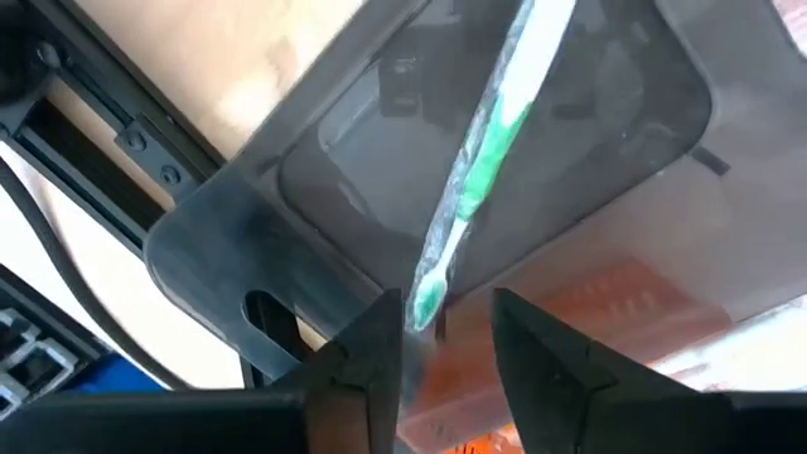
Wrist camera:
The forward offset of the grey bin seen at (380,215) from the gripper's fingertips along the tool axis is 10.3 centimetres.
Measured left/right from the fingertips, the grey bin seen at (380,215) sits 2.4 centimetres left.
